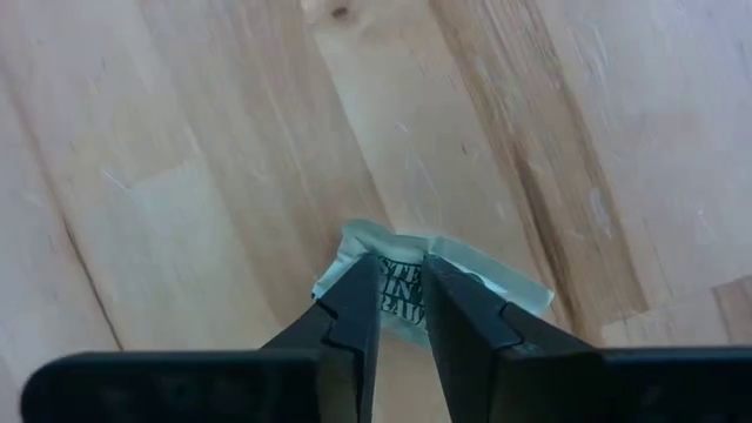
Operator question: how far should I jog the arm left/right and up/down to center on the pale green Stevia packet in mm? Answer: Left: 3 millimeters and up: 9 millimeters
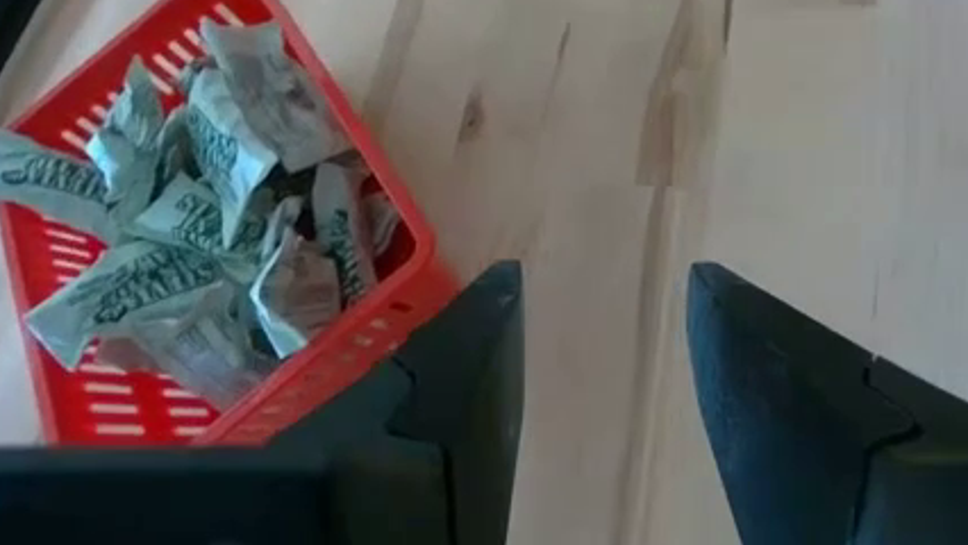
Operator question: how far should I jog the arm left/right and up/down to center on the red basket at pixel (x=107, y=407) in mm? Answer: Left: 131 millimeters and down: 77 millimeters
